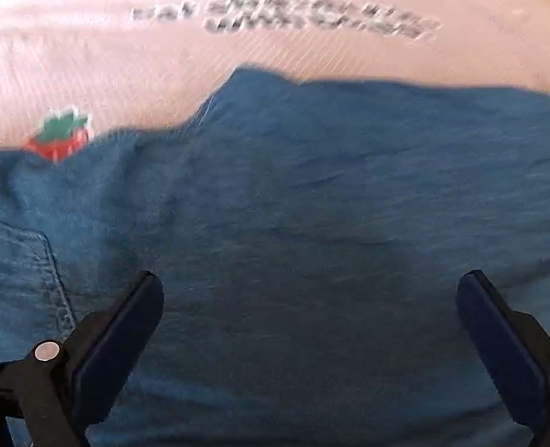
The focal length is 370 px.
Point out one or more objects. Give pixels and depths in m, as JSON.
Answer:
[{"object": "pink bedsheet", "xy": [72, 36], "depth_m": 0.222}]

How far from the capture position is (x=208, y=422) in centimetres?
10.0

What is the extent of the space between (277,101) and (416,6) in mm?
221

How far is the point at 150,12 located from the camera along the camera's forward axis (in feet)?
0.780

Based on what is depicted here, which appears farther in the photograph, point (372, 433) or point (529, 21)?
point (529, 21)

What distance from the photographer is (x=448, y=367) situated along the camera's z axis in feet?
0.359

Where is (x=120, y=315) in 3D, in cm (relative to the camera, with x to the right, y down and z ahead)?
(-4.0, 2.4, 8.6)

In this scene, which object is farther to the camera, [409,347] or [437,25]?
[437,25]

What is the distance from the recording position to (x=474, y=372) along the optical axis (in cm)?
10.8

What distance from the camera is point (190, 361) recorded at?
111mm

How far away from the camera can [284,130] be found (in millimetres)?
157

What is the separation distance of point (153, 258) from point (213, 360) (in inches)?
1.71

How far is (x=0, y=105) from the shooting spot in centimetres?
18.6

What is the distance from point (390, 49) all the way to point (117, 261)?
21.9 cm

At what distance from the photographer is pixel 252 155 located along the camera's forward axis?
0.501 feet

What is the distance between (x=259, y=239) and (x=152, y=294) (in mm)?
47

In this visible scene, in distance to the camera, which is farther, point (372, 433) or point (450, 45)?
point (450, 45)

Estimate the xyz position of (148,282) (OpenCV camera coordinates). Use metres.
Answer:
(-0.037, 0.018, 0.101)
